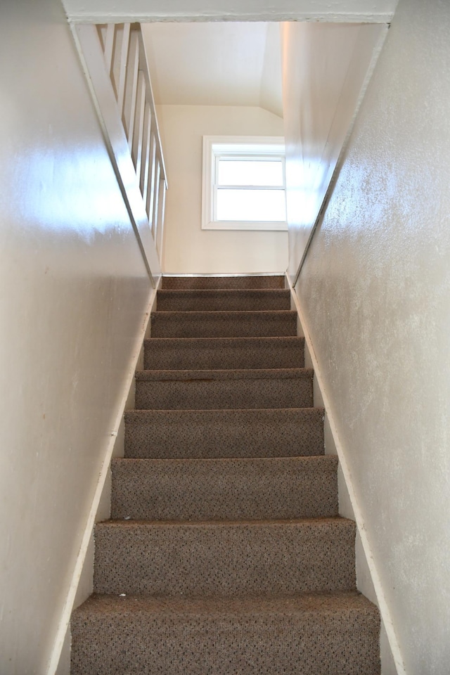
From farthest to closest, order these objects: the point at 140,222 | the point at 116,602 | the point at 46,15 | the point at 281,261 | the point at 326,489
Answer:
1. the point at 281,261
2. the point at 140,222
3. the point at 326,489
4. the point at 116,602
5. the point at 46,15

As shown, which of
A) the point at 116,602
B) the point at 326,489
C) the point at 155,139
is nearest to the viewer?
the point at 116,602

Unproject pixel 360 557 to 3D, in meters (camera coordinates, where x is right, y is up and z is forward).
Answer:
(0.40, -0.65, 1.47)

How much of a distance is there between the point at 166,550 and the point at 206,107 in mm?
4757

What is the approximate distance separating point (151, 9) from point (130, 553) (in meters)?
1.49

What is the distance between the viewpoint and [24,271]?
1032mm

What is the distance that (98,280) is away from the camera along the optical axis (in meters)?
1.68

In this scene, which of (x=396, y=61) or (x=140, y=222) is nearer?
(x=396, y=61)

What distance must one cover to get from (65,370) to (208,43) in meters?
4.23

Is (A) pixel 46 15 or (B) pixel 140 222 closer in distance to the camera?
(A) pixel 46 15

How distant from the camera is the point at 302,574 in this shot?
1510mm

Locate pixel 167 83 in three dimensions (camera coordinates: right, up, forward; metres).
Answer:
(-0.56, 2.50, 4.92)

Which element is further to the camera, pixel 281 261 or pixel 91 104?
pixel 281 261

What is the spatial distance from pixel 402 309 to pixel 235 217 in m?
4.02

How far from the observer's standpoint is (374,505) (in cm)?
139

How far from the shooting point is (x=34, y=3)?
1.08 meters

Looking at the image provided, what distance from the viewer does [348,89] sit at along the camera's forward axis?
158cm

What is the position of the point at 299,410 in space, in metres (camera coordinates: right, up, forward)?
(0.31, -0.30, 2.04)

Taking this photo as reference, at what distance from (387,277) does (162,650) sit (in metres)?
1.11

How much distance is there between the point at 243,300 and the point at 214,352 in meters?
0.72

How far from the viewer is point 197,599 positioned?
1.43 metres

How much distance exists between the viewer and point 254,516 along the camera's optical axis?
1.73m

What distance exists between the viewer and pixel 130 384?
2205 mm
